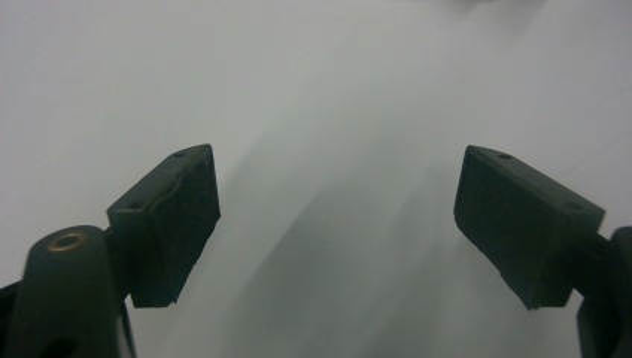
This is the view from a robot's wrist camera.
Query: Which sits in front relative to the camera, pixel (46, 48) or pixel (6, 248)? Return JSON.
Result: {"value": "pixel (6, 248)"}
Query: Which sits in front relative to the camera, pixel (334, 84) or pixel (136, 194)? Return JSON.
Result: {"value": "pixel (136, 194)"}
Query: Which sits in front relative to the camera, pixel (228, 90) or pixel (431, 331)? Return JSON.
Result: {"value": "pixel (431, 331)"}
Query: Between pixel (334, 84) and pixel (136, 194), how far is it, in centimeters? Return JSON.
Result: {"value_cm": 9.9}
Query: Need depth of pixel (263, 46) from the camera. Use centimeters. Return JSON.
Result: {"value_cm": 16.1}
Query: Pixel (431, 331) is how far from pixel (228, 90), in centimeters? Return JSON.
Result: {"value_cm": 13.1}
